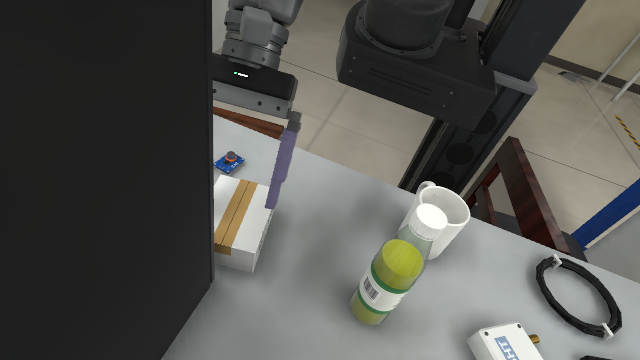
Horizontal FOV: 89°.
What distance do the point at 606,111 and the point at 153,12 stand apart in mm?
4522

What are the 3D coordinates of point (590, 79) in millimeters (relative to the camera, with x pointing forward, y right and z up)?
(4126, 3398, 1263)

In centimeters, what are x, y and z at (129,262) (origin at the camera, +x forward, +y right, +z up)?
(22.2, -12.9, -5.6)

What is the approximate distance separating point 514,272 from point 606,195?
234.6cm

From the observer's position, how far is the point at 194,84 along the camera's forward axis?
0.701 feet

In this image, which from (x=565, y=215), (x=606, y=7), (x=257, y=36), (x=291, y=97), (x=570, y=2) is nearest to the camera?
(x=257, y=36)

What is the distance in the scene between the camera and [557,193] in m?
2.130

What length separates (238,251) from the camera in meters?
0.419

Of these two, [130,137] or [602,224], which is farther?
[602,224]

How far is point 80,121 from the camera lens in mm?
143

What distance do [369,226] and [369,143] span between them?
5.150ft

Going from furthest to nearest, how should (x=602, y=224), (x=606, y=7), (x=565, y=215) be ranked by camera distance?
(x=606, y=7), (x=565, y=215), (x=602, y=224)

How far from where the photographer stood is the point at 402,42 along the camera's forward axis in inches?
21.34

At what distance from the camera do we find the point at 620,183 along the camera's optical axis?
2.401 meters

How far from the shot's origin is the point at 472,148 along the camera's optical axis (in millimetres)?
727

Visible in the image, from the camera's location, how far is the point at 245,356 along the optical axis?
1.230 ft

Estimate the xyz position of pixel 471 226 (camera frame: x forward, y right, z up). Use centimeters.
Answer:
(61.0, 28.1, -8.6)

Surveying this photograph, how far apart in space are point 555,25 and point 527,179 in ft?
1.174

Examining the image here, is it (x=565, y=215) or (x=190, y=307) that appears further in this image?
(x=565, y=215)

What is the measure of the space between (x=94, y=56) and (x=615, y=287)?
79.3 centimetres

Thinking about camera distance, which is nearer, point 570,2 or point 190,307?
point 190,307

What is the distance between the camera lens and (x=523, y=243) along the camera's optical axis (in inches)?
23.92

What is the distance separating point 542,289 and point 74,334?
601 millimetres
